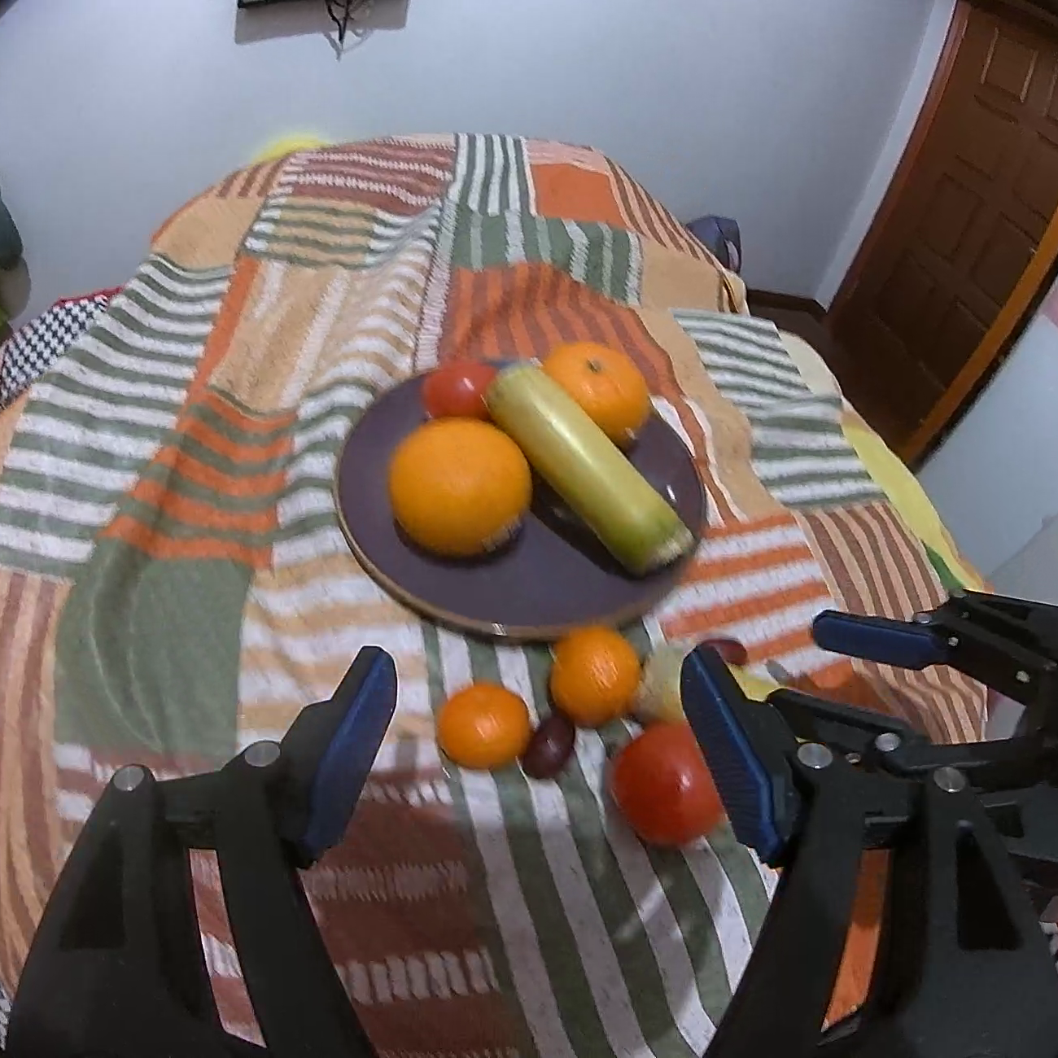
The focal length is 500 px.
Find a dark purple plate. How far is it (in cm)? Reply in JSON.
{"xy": [539, 597], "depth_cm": 21.4}
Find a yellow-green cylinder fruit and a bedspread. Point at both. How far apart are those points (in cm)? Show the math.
Yellow-green cylinder fruit: pixel (588, 467), depth ≈ 21.8 cm
Bedspread: pixel (173, 488), depth ≈ 20.7 cm
Gap in the image plane ≈ 21.0 cm
Depth gap = 21.8 − 20.7 = 1.1 cm
Total distance = √(gap in the image plane² + depth gap²) = √(21.0² + 1.1²) = 21.0 cm
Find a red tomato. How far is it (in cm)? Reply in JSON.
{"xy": [455, 387], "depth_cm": 24.1}
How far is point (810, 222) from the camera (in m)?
1.52
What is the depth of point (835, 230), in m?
1.57
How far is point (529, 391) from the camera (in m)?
0.22
